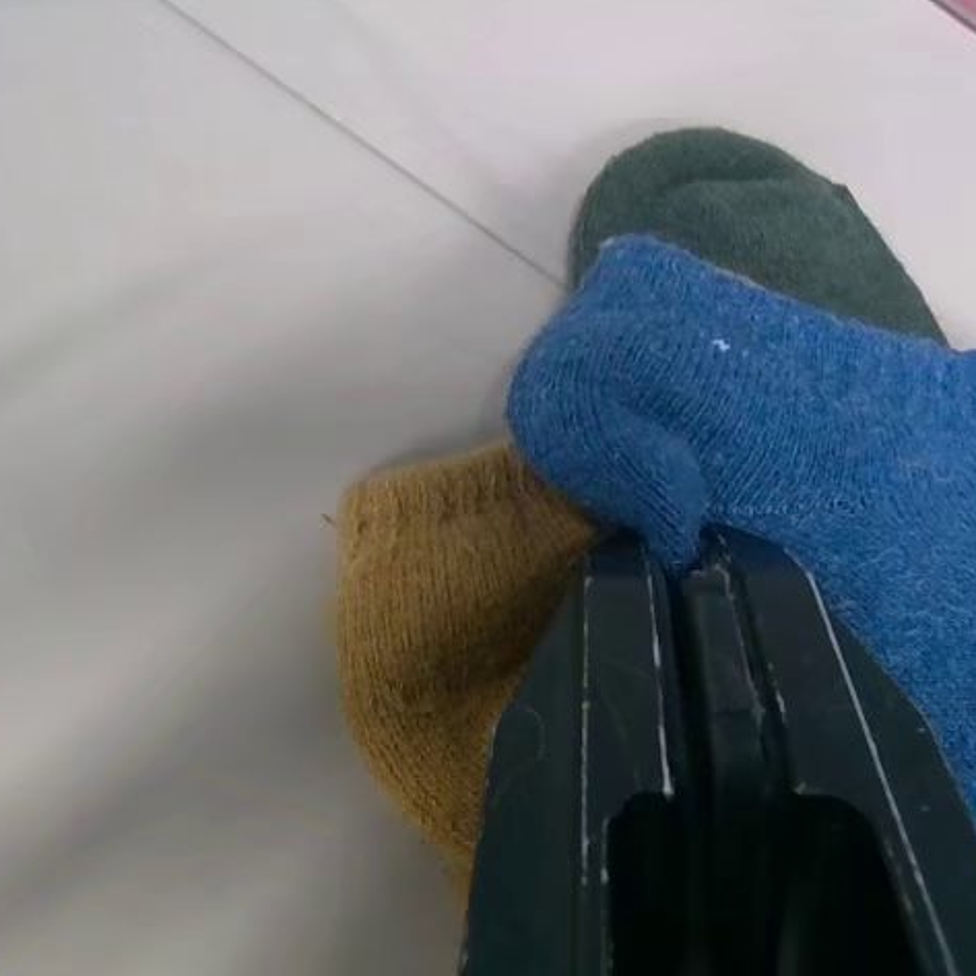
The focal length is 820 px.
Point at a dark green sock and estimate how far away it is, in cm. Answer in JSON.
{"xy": [745, 215], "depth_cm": 15.0}
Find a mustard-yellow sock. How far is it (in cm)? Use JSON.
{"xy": [434, 605], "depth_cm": 9.3}
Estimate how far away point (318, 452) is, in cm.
10.7
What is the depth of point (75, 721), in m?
0.091
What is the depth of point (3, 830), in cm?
8.4
